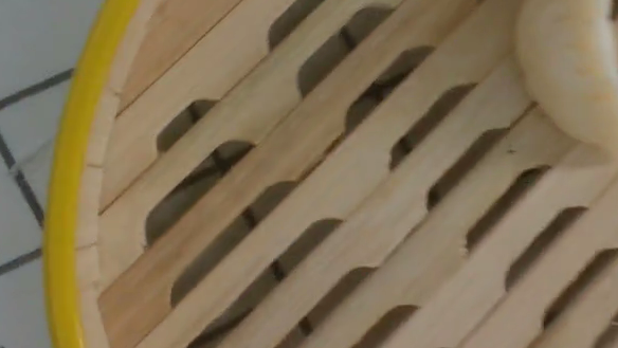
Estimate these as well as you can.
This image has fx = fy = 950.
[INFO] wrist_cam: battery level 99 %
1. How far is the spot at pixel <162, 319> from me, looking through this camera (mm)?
249
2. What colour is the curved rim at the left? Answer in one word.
Yellow
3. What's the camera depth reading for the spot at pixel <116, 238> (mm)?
249
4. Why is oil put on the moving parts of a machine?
Oil reduces friction, so the parts move smoothly and wear out more slowly.
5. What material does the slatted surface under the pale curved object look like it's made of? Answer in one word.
Wood
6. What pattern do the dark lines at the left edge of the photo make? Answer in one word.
Grid
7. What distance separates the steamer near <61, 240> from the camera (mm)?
211
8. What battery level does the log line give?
99 %
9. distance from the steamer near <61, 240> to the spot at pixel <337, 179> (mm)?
79
